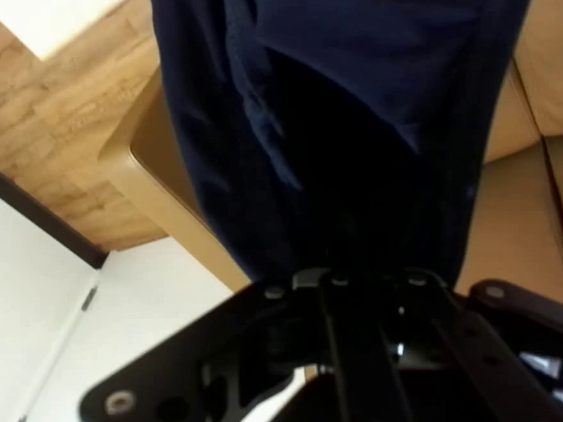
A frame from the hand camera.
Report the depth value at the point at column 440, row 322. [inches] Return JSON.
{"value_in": 4.0}

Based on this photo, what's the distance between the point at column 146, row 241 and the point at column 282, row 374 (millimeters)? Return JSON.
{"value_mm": 2178}

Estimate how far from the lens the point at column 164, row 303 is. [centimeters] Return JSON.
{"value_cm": 185.1}

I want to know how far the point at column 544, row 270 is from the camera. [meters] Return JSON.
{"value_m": 0.883}

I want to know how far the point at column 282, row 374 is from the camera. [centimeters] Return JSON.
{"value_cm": 12.3}

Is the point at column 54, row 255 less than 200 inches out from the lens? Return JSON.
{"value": true}

